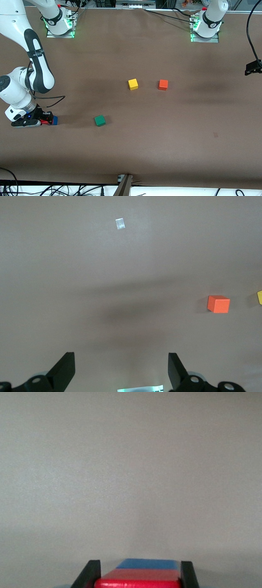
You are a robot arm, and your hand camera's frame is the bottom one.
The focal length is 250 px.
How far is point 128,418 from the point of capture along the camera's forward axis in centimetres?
25.4

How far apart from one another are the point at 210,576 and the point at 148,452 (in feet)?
0.439

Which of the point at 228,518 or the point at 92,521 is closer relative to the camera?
the point at 228,518

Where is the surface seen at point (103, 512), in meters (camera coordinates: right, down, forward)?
(-0.026, 0.022, 0.246)

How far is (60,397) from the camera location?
0.882ft

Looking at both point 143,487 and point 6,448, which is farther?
point 6,448

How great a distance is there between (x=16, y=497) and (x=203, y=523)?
18.9cm

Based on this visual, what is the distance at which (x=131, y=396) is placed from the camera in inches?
10.10

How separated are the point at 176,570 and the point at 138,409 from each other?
0.531 ft

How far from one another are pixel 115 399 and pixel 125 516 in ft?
0.403

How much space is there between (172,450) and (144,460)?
3.0 centimetres

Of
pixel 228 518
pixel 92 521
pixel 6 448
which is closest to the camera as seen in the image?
pixel 228 518

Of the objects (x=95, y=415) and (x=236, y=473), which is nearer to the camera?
(x=236, y=473)

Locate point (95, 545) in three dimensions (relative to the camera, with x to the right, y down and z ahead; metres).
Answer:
(-0.033, 0.053, 0.243)

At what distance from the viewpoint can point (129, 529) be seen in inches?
9.43

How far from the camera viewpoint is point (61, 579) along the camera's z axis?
244 millimetres

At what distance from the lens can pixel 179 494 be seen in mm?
236

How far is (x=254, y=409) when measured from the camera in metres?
0.235

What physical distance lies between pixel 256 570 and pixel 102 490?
0.544ft

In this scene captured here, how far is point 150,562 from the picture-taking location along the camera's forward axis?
0.223 metres

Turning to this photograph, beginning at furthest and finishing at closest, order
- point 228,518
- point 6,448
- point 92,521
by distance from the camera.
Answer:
point 6,448, point 92,521, point 228,518

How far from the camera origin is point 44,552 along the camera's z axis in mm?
250

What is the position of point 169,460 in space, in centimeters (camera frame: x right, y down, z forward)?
(3.8, -2.9, 24.2)
